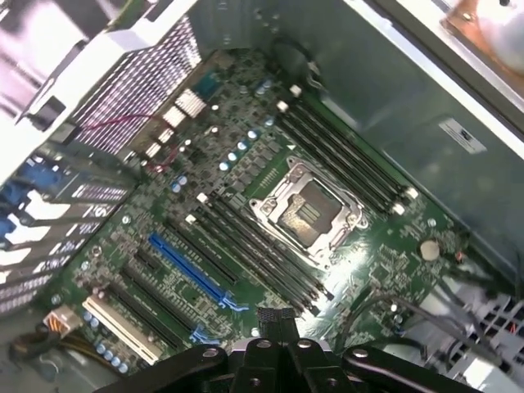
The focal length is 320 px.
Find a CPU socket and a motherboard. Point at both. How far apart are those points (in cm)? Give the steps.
CPU socket: at (306, 212), depth ≈ 31.5 cm
Motherboard: at (263, 205), depth ≈ 31.0 cm
Offset in the image plane ≈ 4.3 cm
Depth offset = 31.5 − 31.0 = 0.5 cm
Total distance = √(offset in the image plane² + depth offset²) = √(4.3² + 0.5²) = 4.3 cm
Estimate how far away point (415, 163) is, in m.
0.288
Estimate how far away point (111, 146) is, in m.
0.260
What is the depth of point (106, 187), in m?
0.253
